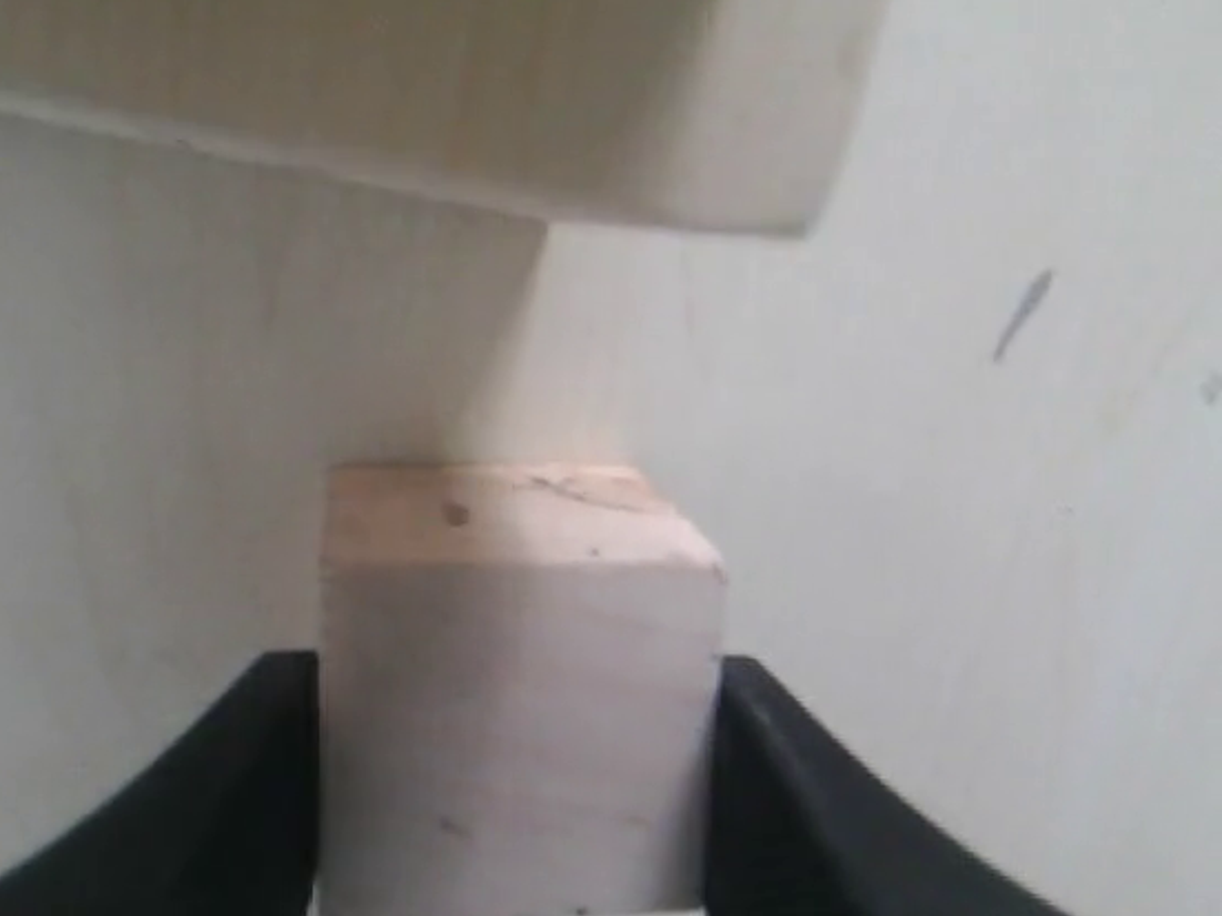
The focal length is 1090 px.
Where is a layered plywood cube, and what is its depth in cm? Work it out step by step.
Position in the image: (520, 633)
Endpoints: (321, 695), (712, 698)
Size in pixels = sqrt((712 - 321)^2 + (698 - 695)^2) = 391 px
Physical size: about 3.7 cm
Depth = focal length * physical size / size in pixels = 1090 * 3.7 / 391 = 10.3 cm
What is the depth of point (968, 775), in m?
0.162
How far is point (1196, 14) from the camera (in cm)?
14.3
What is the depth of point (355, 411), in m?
0.137
